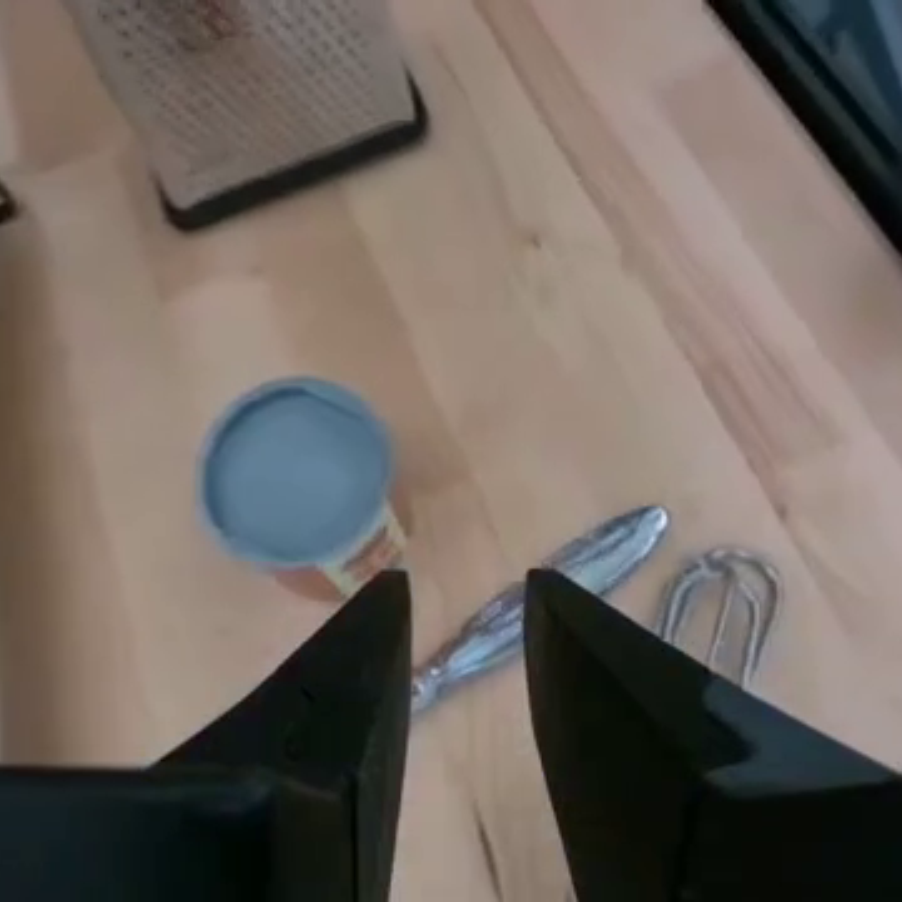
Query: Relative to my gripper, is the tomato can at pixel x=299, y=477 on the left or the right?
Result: Hmm, left.
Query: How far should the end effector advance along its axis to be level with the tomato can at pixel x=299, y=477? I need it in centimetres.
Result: Still 13.8 cm.
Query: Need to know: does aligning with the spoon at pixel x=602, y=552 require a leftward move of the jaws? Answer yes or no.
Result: no
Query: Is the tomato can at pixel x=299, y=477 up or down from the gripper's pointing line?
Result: Shift down.
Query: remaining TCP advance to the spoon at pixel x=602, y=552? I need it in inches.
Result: 6.3 in or so.
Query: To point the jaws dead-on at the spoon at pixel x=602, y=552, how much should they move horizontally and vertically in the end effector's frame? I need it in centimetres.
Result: You'd move 6.4 cm right and 7.1 cm down.
